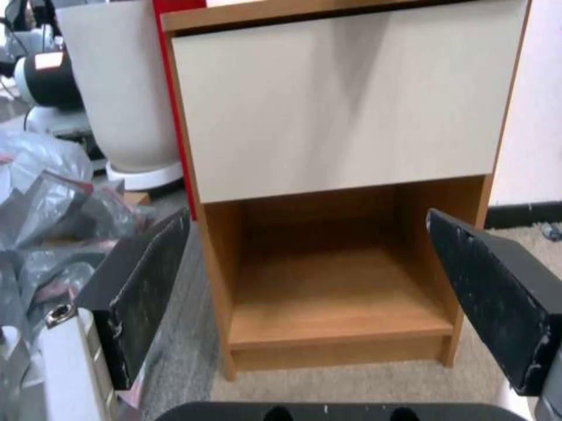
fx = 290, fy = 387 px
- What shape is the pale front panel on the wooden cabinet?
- Roughly rectangular
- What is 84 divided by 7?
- It is 12
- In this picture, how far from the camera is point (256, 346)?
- 18.6 inches
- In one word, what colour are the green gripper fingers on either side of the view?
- Black
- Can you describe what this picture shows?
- A small wooden cabinet with a pale front panel and an empty open shelf stands between two dark gripper fingers, with clear plastic bags and a large pale pot to the left.
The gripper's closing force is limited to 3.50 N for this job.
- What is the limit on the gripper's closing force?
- The closing force is limited to 3.50 N.
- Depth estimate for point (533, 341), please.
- 2.8 inches
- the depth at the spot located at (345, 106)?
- 12.3 inches
